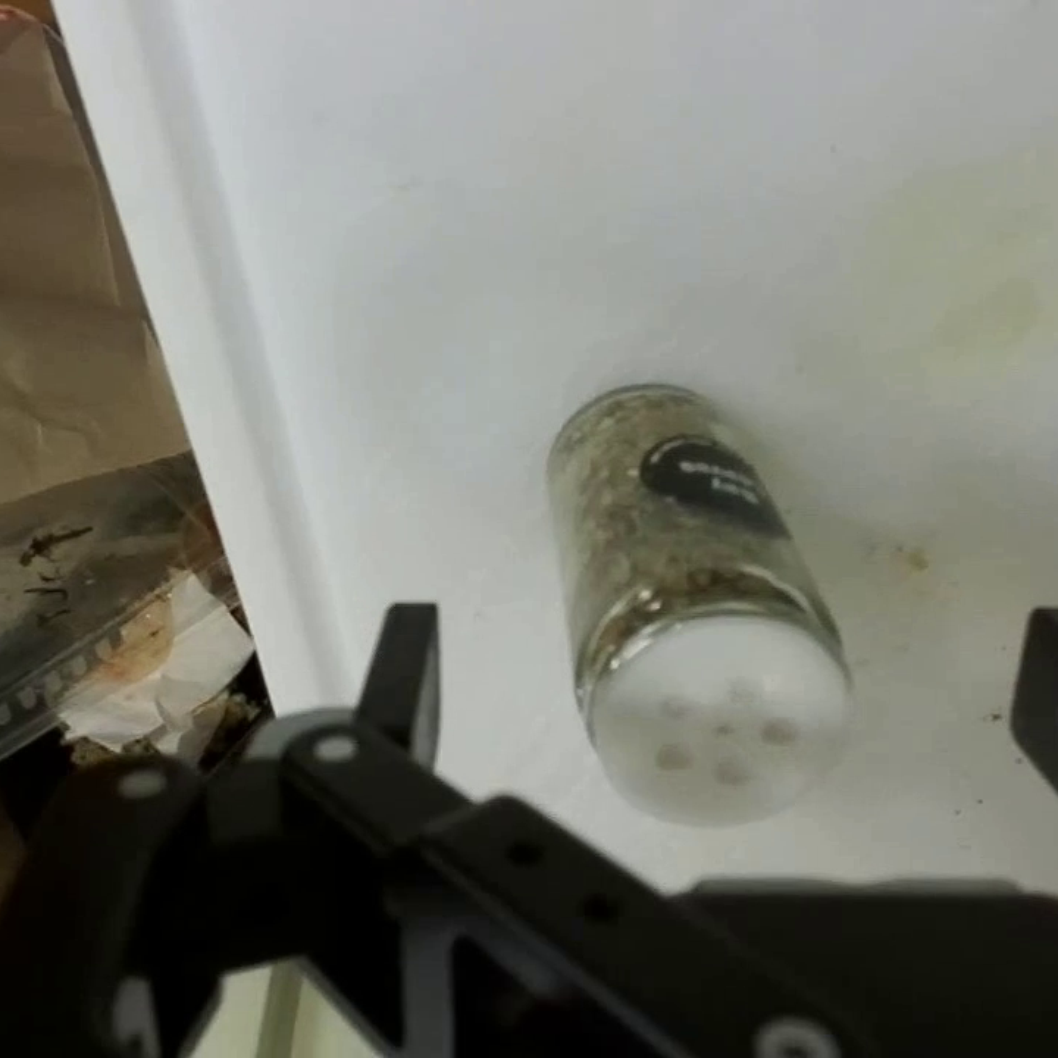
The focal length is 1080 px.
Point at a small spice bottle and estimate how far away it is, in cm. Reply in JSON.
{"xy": [711, 681], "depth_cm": 15.8}
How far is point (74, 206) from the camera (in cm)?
48.2
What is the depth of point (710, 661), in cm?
15.6
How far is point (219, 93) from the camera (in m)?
0.20
